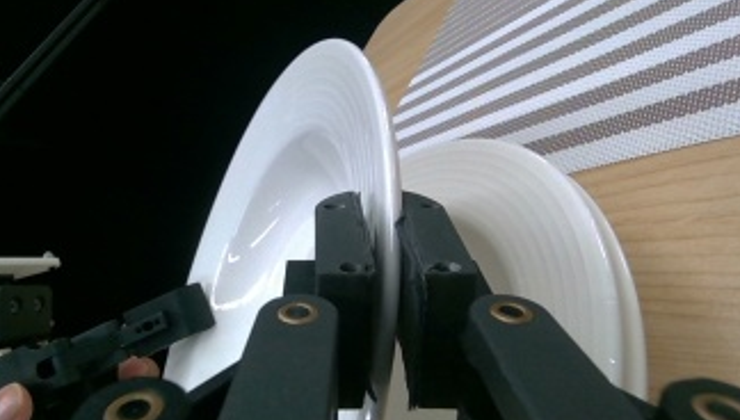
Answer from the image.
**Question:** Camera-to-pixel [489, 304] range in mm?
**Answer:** The camera is separated from pixel [489, 304] by 75 millimeters.

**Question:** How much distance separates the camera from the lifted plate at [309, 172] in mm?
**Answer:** The estimated depth of the lifted plate at [309, 172] from the camera is 213 millimeters.

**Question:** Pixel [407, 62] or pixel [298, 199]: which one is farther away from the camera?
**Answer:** Comparing pixel [298, 199] and pixel [407, 62], the more distant object is pixel [407, 62].

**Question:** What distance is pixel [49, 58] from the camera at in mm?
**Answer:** Looking through the camera, pixel [49, 58] is about 966 millimeters away.

